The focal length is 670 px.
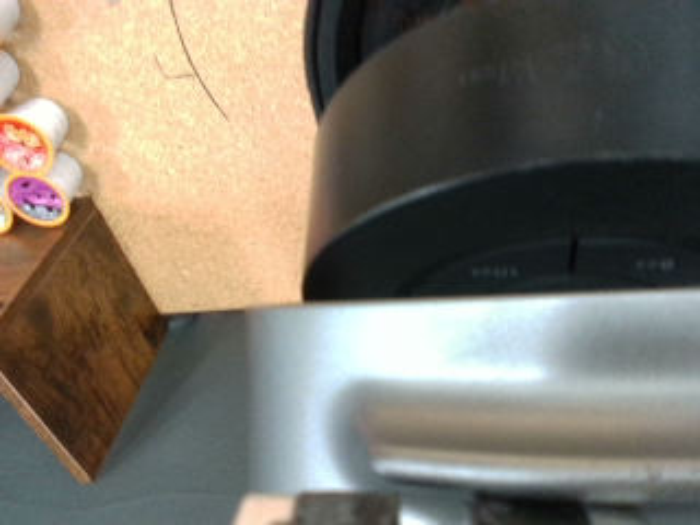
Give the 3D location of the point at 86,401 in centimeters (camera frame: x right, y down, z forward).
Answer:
(-22.1, 11.3, 54.2)

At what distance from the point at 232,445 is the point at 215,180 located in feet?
0.684

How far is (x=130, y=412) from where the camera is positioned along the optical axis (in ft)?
1.920

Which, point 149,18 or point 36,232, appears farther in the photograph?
point 36,232

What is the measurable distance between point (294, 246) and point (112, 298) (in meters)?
0.166

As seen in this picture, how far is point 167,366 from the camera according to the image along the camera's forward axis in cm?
61.3

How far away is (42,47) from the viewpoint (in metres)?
0.485

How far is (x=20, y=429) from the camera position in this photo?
58.9 centimetres

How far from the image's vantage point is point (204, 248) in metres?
0.591

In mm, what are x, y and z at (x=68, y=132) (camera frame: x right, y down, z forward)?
(-230, -101, 530)

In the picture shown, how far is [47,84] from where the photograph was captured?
0.504 metres

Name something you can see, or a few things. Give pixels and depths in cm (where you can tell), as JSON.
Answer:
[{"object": "brown wooden block", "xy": [77, 329], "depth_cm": 54.0}, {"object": "silver handle", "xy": [484, 394]}]

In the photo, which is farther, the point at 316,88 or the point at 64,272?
the point at 64,272

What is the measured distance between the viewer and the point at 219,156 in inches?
20.66

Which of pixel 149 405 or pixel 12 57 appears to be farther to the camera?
pixel 149 405

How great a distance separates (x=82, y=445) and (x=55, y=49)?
30.1cm

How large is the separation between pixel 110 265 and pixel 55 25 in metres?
0.205

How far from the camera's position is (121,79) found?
493 millimetres
